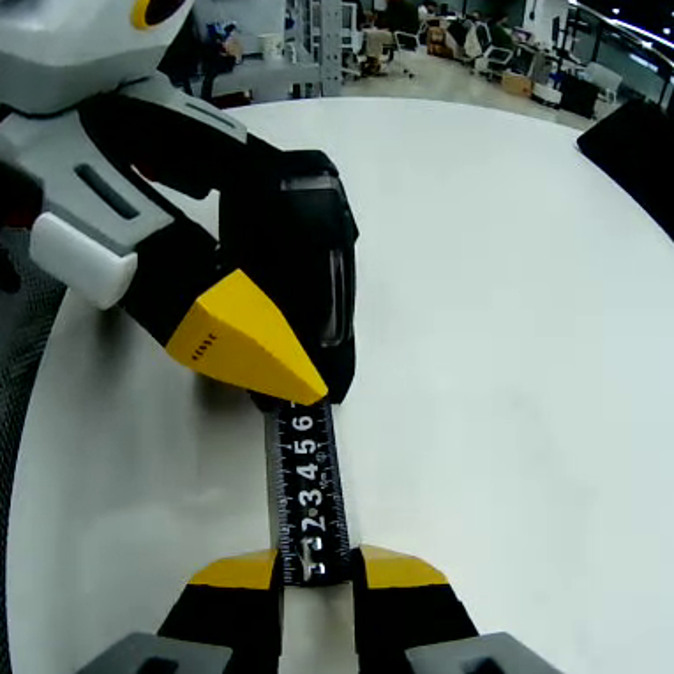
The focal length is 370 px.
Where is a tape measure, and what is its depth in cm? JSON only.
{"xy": [306, 496], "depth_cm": 12.5}
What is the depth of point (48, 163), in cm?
7.2
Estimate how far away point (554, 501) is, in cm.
13.0
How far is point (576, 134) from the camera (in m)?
0.391
